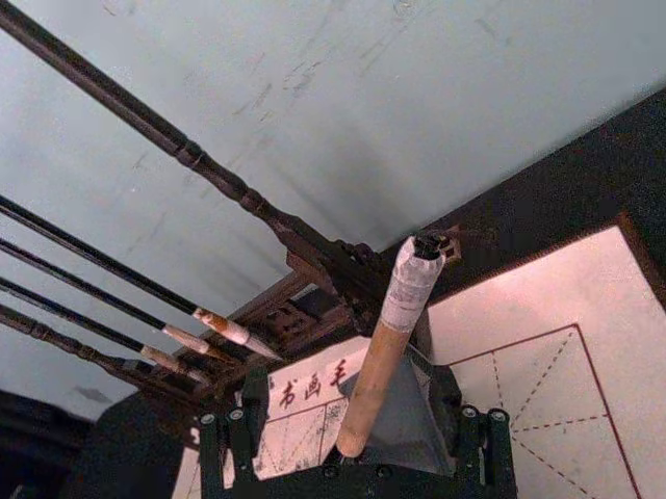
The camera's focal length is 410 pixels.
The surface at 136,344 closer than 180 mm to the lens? No.
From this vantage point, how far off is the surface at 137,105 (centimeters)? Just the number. 19.4
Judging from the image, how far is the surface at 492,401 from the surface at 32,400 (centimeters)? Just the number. 95.4
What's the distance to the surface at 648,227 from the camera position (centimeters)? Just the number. 22.3
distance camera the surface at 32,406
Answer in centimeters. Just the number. 83.2
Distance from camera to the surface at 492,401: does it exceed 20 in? No.
